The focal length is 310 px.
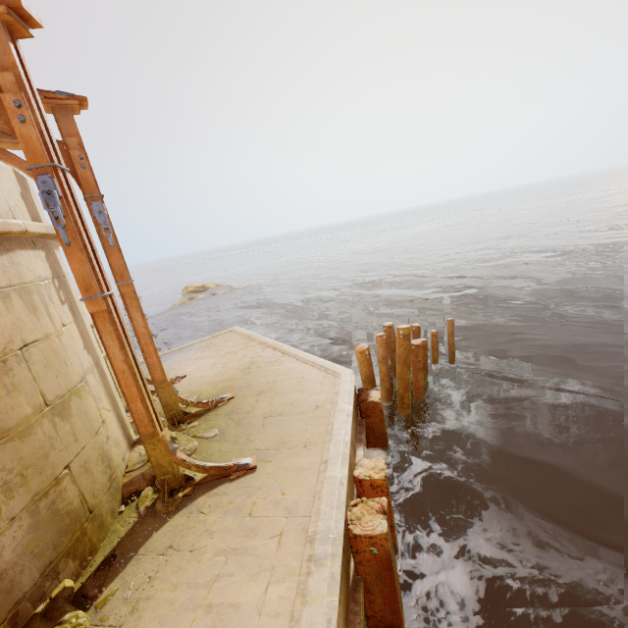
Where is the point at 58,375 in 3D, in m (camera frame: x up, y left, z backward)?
(-0.64, 2.66, -3.27)

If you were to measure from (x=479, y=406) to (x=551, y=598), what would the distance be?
431 cm

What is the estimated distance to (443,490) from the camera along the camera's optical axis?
5.94m

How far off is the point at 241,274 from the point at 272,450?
4914 cm

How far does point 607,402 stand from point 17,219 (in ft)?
36.4

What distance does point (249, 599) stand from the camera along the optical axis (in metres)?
2.55

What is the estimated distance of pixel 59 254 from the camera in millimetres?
4191

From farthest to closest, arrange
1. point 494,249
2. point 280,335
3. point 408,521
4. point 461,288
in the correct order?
point 494,249, point 461,288, point 280,335, point 408,521

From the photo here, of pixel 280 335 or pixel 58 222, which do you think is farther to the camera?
pixel 280 335

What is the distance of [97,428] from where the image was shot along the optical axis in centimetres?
369

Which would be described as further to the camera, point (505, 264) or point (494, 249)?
point (494, 249)

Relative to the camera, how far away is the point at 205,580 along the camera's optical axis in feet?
9.07

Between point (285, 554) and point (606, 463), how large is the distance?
6.42m

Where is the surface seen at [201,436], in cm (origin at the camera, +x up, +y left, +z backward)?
(-189, 174, -486)

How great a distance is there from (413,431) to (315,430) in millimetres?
4146

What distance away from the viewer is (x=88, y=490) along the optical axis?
10.9 feet

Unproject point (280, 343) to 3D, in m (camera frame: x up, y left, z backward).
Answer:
(-0.78, 0.88, -8.16)

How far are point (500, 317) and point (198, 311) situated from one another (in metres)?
21.8

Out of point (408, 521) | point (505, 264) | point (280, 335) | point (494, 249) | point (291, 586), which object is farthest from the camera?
point (494, 249)

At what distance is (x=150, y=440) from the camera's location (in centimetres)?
365

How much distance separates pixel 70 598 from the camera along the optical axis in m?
2.79

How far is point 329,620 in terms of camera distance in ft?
7.50

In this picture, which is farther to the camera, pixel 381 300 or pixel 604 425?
pixel 381 300
